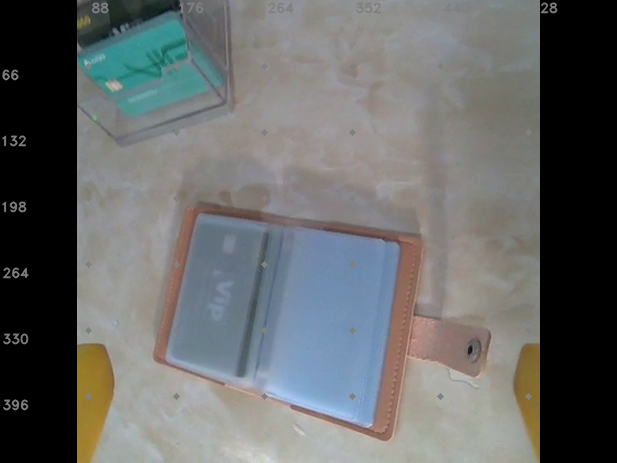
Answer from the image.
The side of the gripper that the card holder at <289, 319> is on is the left.
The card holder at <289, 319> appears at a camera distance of 24.7 cm.
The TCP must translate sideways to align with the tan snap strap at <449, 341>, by 6.7 cm to the right.
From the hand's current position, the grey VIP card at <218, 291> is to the left.
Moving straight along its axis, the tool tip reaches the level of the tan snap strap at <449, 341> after 9.3 cm.
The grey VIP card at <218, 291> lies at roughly 26.9 cm from the camera.
